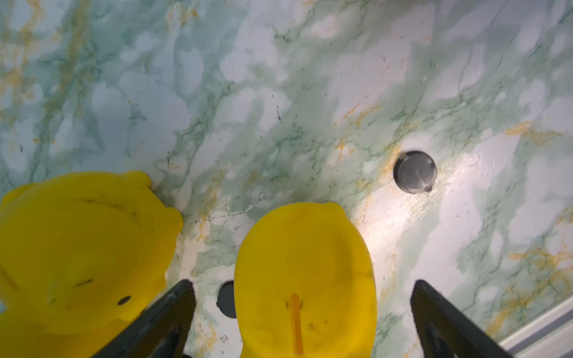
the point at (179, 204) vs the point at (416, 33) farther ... The point at (179, 204).
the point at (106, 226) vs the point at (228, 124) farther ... The point at (228, 124).
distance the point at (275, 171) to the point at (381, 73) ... 0.122 metres.
